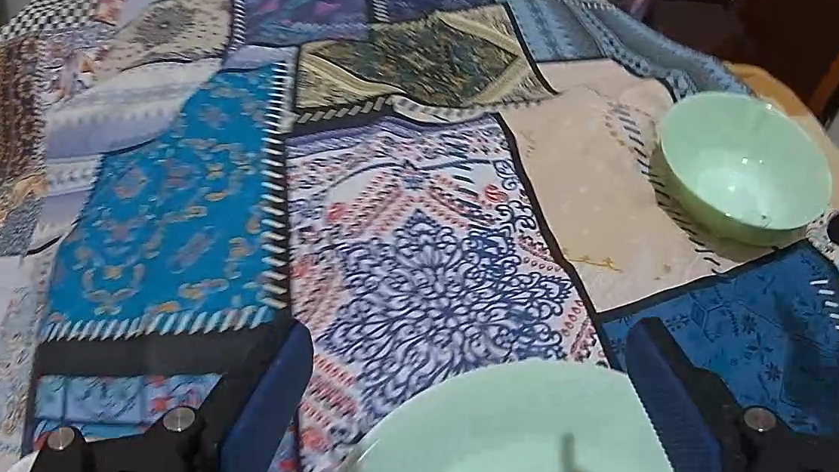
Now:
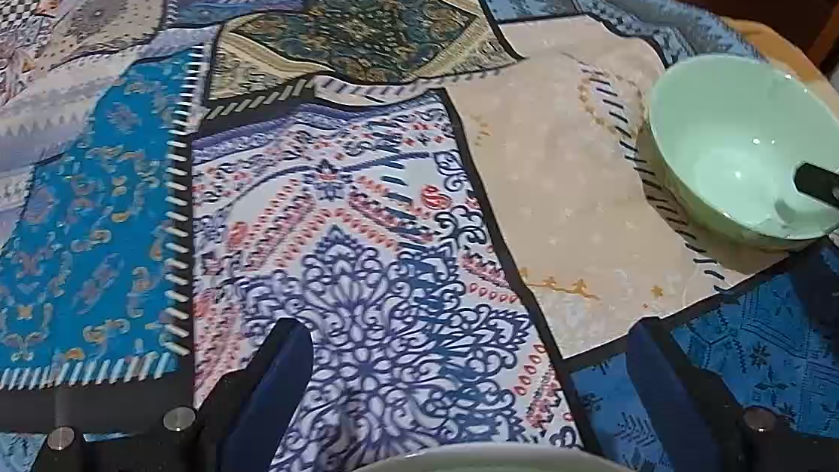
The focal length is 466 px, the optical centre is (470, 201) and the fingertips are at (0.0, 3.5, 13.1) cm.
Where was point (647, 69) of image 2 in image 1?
[659, 104]
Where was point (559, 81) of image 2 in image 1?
[590, 111]
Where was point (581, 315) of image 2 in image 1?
[609, 282]
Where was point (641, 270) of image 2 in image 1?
[653, 253]
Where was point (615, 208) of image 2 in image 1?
[633, 208]
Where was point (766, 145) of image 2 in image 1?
[755, 164]
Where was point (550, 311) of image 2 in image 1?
[586, 278]
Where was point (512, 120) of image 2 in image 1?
[553, 139]
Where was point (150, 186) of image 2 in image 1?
[247, 172]
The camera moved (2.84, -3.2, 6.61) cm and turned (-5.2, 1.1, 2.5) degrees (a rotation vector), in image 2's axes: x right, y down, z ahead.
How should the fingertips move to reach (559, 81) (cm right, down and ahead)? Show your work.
Match in image 1: (590, 111)
Lens distortion: too large to triangulate
Depth ≈ 29.4 cm
Right of the camera ≈ 5.9 cm
Down from the camera ≈ -7.8 cm
From the fingertips = (right, down, depth) - fingertips = (5.9, -7.8, 29.4) - (0.0, 3.5, 13.1) = (5.9, -11.3, 16.3) cm
Between the fingers? no
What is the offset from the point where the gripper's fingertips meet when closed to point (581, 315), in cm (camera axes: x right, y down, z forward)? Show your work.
Match in image 1: (609, 282)
Lens distortion: small
With the camera's turn undone = (609, 282) rotated by (5.2, -1.1, -2.5) degrees = (600, 233)
Parallax in y = 233 - 315 = -82 px
Pixels from centre = 233 - 201 = 32 px
Depth = (focal length × move down - pixels from centre × move ahead) / parallax = (466 × (-3.2) - 32 × 6.61) / (-82) = (-1491.2 - 211.52) / (-82) = -1702.72 / (-82) = 20.8 cm
Right of the camera ≈ 5.1 cm
Down from the camera ≈ 5.3 cm
From the fingertips = (right, down, depth) - fingertips = (5.1, 5.3, 20.8) - (0.0, 3.5, 13.1) = (5.1, 1.8, 7.7) cm
Between the fingers? no
